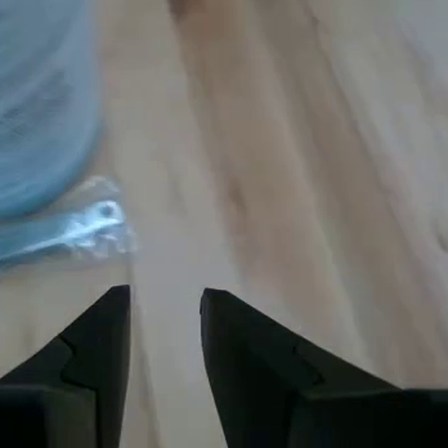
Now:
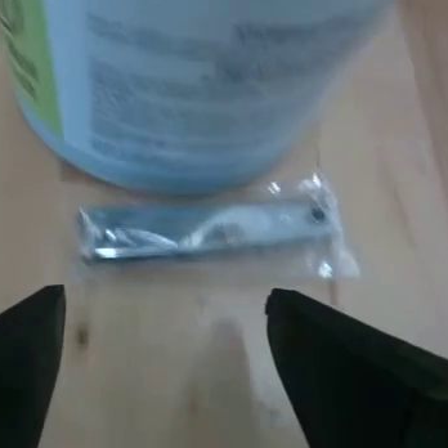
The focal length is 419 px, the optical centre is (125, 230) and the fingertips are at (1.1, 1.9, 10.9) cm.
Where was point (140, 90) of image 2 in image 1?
out of view
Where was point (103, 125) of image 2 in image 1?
out of view
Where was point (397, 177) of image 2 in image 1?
[171, 166]
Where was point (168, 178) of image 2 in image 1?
[0, 207]
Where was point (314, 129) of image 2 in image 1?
[103, 139]
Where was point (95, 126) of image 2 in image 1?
out of view
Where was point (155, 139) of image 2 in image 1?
out of view
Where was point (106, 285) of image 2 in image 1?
out of view
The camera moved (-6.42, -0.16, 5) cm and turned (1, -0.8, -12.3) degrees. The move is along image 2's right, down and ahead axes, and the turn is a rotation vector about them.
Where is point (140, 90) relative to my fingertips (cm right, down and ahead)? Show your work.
In image 1: out of view, so can't triangulate
Estimated depth ≈ 9.2 cm
Right of the camera = (x - centre x) × depth / focal length = (140 - 125) × 9.2 / 419 = 0.3 cm
Down from the camera = (y - centre y) × depth / focal length = (90 - 230) × 9.2 / 419 = -3.1 cm
Offset = (right, down, depth) - fingertips = (0.3, -3.1, 9.2) - (1.1, 1.9, 10.9) = (-0.8, -5.0, -1.7) cm
Between the fingers? no
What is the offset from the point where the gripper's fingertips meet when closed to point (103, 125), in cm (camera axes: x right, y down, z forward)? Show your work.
In image 1: out of view, so can't triangulate
Estimated depth ≈ 10.7 cm
Right of the camera = (x - centre x) × depth / focal length = (103 - 125) × 10.7 / 419 = -0.6 cm
Down from the camera = (y - centre y) × depth / focal length = (125 - 230) × 10.7 / 419 = -2.7 cm
Offset = (right, down, depth) - fingertips = (-0.6, -2.7, 10.7) - (1.1, 1.9, 10.9) = (-1.7, -4.6, -0.2) cm
Between the fingers? no
